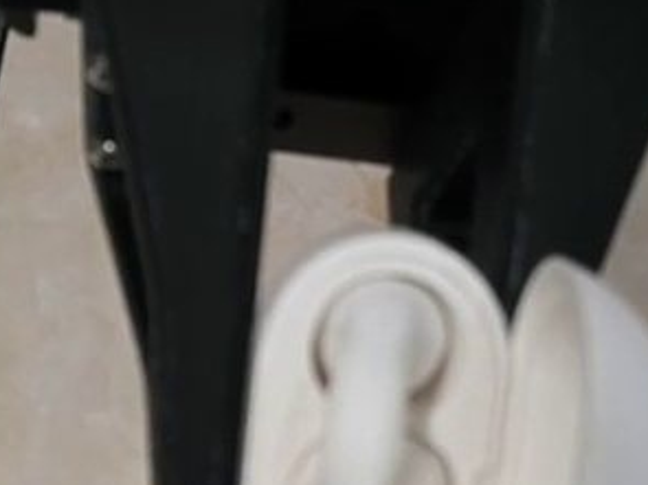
What's the distance to the surface at <418, 170> from the camera position?
155 millimeters
Check: the surface at <383, 398> nearer than 50 millimeters to camera? (Y/N)
N
Could you tell me how far apart the surface at <1, 40> and the surface at <218, 58> really are?
301 millimeters
